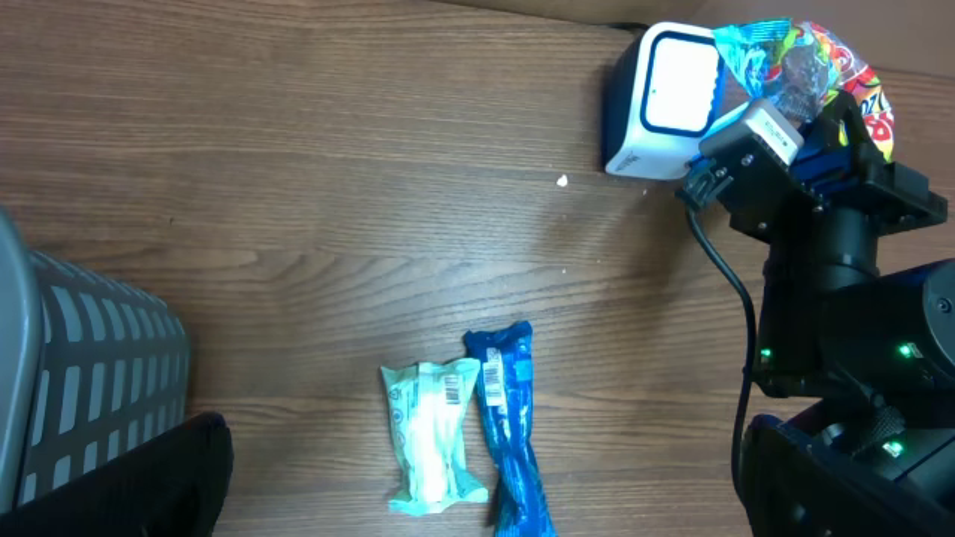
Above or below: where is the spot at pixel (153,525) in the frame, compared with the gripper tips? below
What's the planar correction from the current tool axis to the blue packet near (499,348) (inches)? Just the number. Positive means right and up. (0.6, -7.0)
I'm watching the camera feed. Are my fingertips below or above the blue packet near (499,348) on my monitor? below
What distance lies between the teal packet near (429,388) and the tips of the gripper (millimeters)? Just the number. 316
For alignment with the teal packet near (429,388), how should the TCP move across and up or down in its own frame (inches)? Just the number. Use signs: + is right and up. (-1.7, -7.6)
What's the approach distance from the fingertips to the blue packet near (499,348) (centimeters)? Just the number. 28.3
